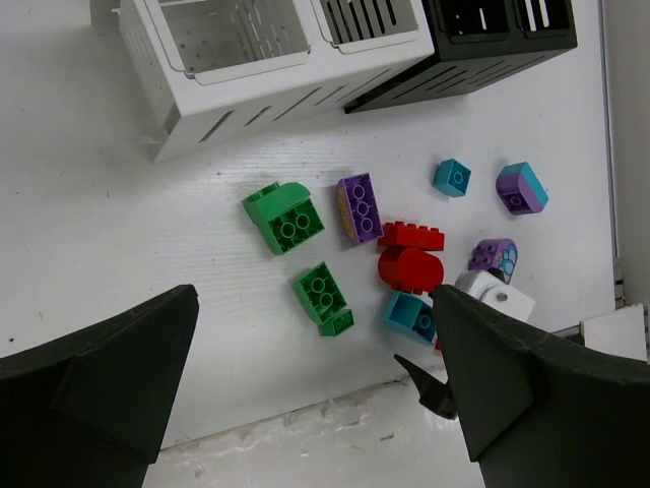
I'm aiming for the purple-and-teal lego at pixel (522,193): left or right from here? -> Right.
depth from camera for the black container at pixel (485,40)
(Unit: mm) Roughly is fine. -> 304 millimetres.
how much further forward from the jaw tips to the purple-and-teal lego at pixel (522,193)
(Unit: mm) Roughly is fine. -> 274 millimetres.
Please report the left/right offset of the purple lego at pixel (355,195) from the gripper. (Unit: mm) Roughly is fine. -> Right by 34 millimetres.
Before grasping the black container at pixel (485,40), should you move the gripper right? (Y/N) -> Y.
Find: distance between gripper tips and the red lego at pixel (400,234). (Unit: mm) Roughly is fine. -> 252 millimetres.
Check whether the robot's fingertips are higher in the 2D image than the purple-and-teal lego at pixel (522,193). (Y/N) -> N.
